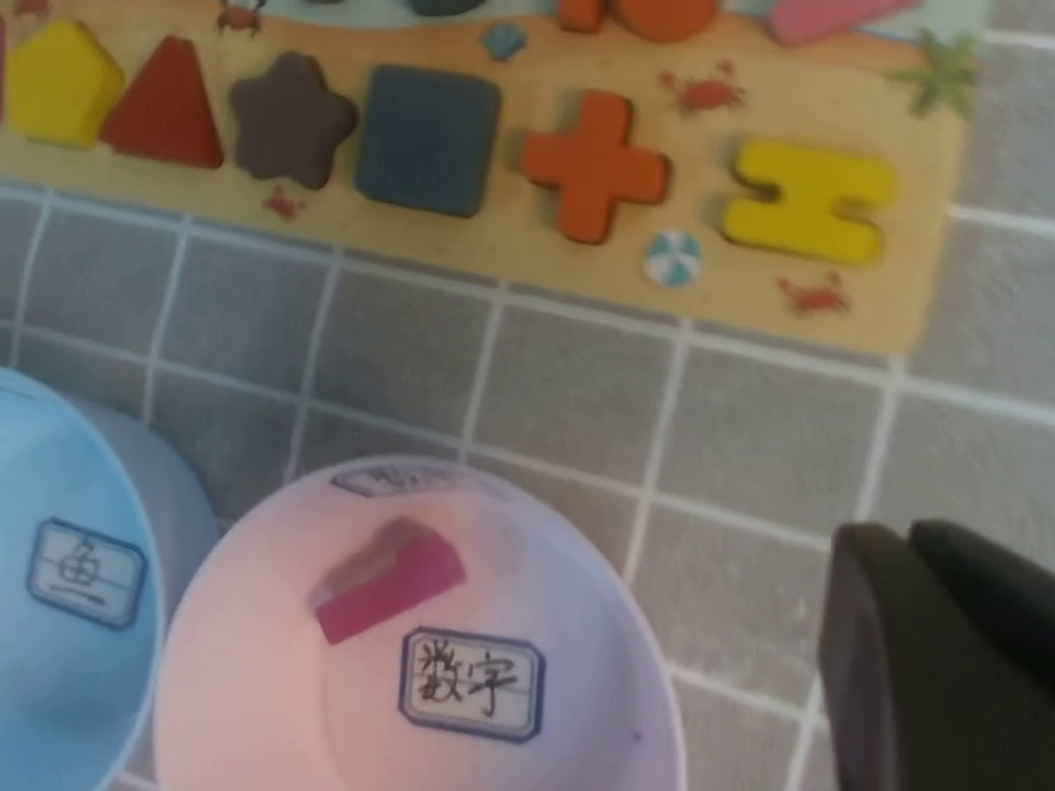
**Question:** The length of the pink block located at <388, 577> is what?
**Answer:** approx. 4.1cm

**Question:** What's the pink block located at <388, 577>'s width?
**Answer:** approx. 2.0cm

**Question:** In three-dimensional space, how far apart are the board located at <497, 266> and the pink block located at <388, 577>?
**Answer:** approx. 8.6cm

